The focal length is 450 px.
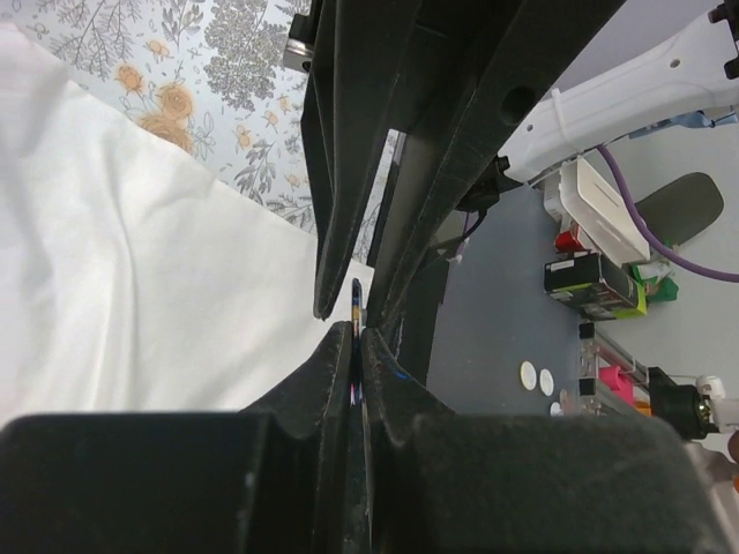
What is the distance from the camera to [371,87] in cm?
10.8

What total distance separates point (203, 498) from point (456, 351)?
0.568 meters

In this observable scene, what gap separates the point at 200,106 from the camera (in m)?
0.412

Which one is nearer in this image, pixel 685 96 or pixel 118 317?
pixel 118 317

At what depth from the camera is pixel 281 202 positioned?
44.9 cm

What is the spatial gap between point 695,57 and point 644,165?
245.5 centimetres

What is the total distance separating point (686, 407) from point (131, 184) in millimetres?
1044

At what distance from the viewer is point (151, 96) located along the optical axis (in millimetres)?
384

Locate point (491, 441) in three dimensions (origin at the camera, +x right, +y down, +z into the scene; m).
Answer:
(0.010, 0.012, 0.033)

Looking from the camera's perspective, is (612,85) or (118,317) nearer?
(118,317)

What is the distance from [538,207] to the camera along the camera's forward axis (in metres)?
0.832

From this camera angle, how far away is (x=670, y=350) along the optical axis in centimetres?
208.8

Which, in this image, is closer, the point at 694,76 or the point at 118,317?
the point at 118,317

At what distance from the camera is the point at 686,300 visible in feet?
6.898

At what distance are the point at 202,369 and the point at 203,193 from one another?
0.149 meters

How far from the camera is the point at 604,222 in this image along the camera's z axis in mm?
828

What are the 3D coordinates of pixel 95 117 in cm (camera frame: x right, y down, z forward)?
(-20.2, -12.5, 34.2)

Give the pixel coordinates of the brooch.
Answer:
(356, 300)
